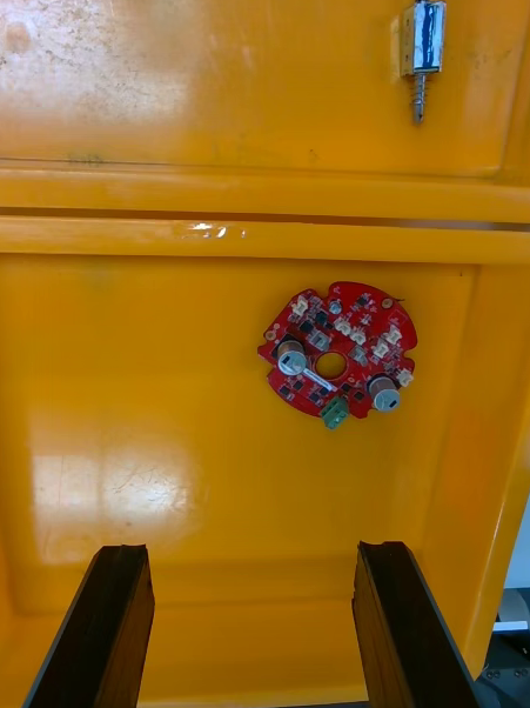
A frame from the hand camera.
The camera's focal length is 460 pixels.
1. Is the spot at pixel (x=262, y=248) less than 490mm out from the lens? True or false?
True
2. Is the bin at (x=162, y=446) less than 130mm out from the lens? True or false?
False
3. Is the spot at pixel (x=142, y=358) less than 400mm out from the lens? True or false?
True
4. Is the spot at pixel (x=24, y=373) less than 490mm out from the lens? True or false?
True
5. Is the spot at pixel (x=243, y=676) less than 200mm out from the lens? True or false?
False
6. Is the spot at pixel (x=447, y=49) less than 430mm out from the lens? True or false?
True
